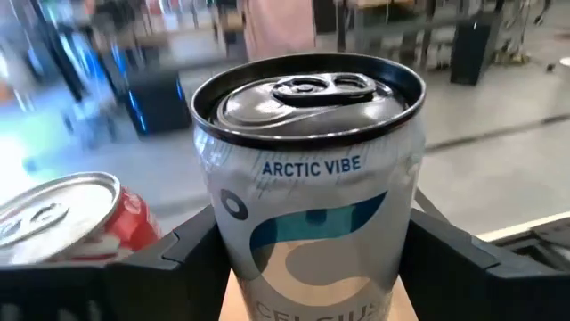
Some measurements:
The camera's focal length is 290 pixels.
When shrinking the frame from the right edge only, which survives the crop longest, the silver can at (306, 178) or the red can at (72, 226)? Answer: the red can
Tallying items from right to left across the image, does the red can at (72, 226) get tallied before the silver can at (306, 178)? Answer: no
